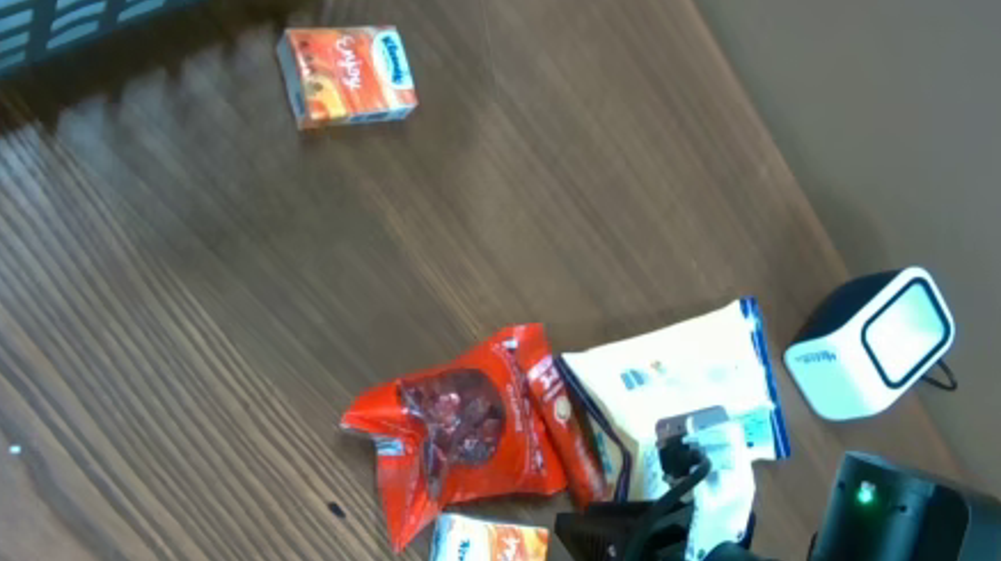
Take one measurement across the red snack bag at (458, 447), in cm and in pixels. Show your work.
True span ≈ 8.4 cm
Edges: (431, 371), (477, 498)
Apparent span = √((477 − 431)² + (498 − 371)²) = 135 px
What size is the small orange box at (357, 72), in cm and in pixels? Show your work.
True span ≈ 7.4 cm
Edges: (287, 79), (408, 68)
Apparent span = √((408 − 287)² + (79 − 68)²) = 121 px
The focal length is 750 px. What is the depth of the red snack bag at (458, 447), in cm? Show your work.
Distance = focal length × true span / apparent span = 750 × 8.4 / 135 = 46.7 cm
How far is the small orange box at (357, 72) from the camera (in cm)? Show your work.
Distance = focal length × true span / apparent span = 750 × 7.4 / 121 = 45.9 cm
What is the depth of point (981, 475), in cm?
79.1
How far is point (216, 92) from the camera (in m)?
0.423
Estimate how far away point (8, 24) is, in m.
0.285
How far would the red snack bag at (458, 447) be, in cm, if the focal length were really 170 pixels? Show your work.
Distance = focal length × true span / apparent span = 170 × 8.4 / 135 = 10.6 cm
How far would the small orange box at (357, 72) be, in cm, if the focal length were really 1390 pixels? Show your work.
Distance = focal length × true span / apparent span = 1390 × 7.4 / 121 = 85.0 cm
